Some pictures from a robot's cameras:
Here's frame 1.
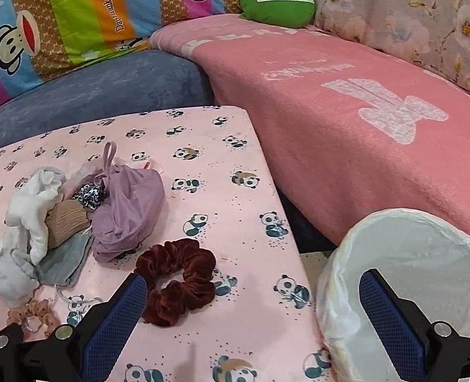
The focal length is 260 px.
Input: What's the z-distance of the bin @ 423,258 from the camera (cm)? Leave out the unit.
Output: 29.1
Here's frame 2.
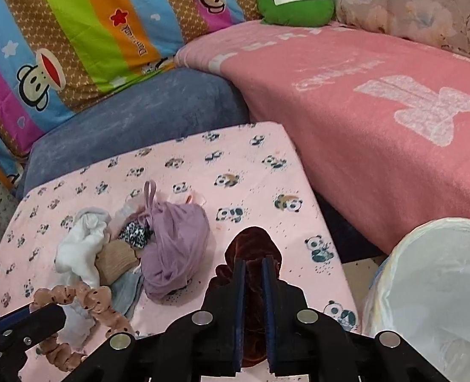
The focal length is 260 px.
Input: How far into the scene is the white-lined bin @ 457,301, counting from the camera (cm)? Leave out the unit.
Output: 27.1
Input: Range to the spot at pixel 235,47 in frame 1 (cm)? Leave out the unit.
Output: 67.2
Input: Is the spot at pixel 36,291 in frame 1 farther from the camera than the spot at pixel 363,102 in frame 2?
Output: No.
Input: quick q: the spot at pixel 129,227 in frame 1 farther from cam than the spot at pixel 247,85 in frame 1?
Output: No.
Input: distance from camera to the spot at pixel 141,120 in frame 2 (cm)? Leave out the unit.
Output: 68.2
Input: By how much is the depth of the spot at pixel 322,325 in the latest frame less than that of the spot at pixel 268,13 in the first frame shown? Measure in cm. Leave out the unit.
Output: 90.8
